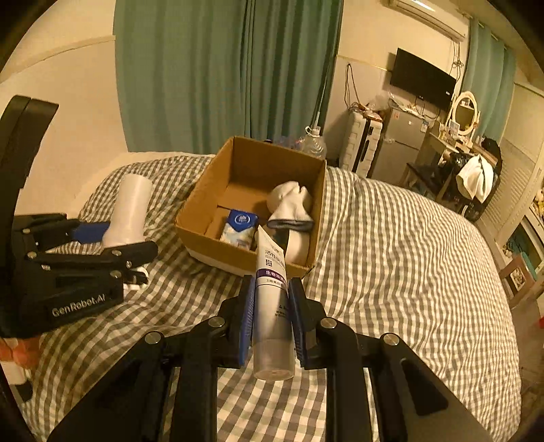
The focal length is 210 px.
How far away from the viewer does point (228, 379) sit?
0.18m

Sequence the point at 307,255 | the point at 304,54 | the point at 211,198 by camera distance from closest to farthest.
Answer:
the point at 307,255
the point at 211,198
the point at 304,54

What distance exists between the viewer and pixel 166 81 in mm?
858

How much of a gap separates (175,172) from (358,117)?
1594 mm

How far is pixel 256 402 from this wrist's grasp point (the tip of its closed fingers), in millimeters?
142

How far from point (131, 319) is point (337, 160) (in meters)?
2.28

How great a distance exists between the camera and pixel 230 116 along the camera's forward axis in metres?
1.83

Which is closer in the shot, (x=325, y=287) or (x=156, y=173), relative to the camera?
(x=325, y=287)

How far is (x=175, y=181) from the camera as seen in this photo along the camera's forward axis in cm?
47.1

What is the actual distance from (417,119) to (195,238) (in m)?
2.01

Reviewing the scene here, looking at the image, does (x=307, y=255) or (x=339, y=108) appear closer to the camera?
(x=307, y=255)

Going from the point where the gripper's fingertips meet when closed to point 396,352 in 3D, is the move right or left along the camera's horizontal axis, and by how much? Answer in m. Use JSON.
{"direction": "right", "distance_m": 0.042}

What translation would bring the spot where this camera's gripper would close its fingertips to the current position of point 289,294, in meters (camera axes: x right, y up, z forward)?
(0.009, 0.000, -0.018)

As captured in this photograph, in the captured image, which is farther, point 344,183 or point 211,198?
point 344,183

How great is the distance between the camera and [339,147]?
6.856 ft

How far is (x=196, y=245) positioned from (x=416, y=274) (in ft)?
1.30

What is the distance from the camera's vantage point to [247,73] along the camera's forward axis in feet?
5.58

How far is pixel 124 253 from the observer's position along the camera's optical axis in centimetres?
11.9

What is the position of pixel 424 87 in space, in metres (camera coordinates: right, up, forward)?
(1.518, 1.400, 1.308)

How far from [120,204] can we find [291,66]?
2224mm

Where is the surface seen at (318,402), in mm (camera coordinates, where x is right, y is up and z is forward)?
(48, -179, 157)

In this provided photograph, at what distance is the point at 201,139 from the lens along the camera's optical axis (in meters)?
1.48

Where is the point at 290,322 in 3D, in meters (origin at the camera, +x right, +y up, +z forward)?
(0.009, -0.048, 0.098)

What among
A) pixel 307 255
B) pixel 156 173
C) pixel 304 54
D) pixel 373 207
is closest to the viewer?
pixel 307 255

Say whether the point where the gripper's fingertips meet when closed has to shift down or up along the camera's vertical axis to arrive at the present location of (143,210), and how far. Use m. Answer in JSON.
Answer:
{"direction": "up", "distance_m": 0.052}

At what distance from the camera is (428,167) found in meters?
1.43

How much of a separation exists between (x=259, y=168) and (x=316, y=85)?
1957 mm
